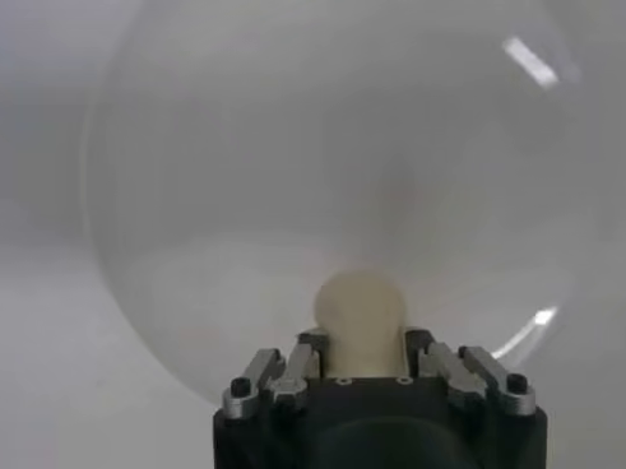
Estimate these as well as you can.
Please compute the straight-line distance between the plate located at (x=216, y=193) and pixel (x=50, y=270). (in m) Leave out the unit.
0.108
What distance separates the plate located at (x=216, y=193) from the camera in m? Leave out the unit.
0.264
How much is the distance from pixel (x=5, y=131) to pixel (x=548, y=199) in m? Leave out the unit.
0.341
Find the depth of pixel (x=316, y=33). (in m) Leave out the unit.
0.257
How far does pixel (x=278, y=279) lie from the point of view of this shot in m? Leave out the unit.
0.273
Could you work out the distance between pixel (x=471, y=209) and pixel (x=316, y=33) in m? Leave out the unit.
0.149
How far is pixel (x=548, y=199) from me, looking through this camera in m? Leave out the unit.
0.281
Give me the range from the camera to pixel (x=50, y=270). (in m) Leave out the unit.
0.264
